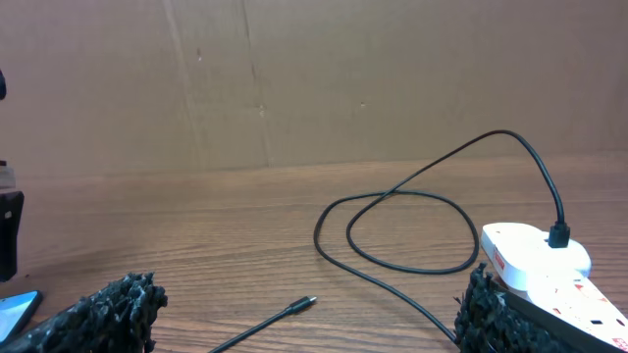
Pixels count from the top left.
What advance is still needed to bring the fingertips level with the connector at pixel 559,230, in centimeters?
16.4 centimeters ahead.

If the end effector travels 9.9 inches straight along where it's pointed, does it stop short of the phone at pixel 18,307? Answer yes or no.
No.

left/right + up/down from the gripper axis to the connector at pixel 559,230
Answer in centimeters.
Shift 22.0 centimeters right and 9.0 centimeters down.

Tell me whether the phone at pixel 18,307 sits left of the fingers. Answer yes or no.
Yes.

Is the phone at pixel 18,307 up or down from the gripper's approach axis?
It's down.

